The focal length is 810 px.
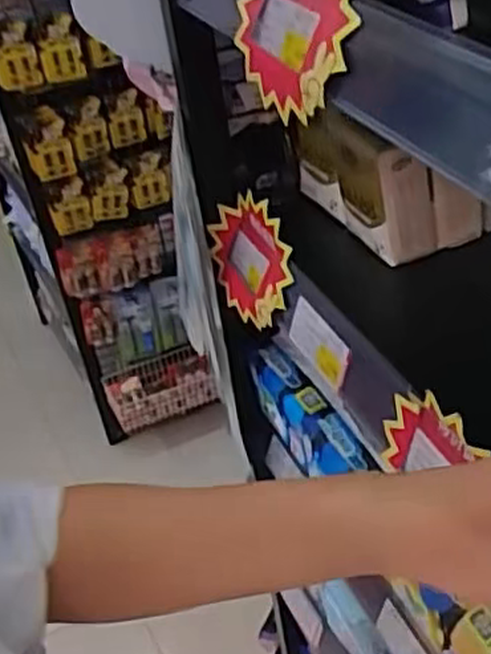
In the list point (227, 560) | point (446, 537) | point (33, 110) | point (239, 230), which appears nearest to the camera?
point (446, 537)

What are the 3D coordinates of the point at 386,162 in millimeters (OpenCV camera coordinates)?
(110, -124, 636)

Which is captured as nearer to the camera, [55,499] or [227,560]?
[227,560]

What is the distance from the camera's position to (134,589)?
1.336 feet

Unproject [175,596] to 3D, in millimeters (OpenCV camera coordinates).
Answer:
(-35, 135, 397)

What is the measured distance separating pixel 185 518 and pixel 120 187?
1.572m

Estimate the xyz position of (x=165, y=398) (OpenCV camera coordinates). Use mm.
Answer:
(-205, 194, 2135)

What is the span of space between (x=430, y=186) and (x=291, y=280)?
0.449 feet

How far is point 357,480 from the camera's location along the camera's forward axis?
1.130ft

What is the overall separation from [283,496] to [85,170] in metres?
1.577

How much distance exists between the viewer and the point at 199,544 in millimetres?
378

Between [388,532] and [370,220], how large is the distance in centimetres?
40.7

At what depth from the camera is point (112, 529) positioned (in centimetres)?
42.3

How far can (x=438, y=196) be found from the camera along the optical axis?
2.215 ft

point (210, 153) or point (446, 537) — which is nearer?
point (446, 537)

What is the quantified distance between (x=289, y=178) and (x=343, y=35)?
1.205 feet

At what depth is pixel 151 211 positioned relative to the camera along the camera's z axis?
6.594 feet

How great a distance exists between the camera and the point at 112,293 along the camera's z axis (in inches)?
80.28

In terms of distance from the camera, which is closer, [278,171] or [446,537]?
[446,537]

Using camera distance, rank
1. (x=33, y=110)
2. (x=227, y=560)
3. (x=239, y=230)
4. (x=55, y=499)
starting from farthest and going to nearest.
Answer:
(x=33, y=110), (x=239, y=230), (x=55, y=499), (x=227, y=560)

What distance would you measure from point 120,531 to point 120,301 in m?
1.655

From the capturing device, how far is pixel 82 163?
182.6cm

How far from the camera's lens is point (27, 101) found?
5.784 ft
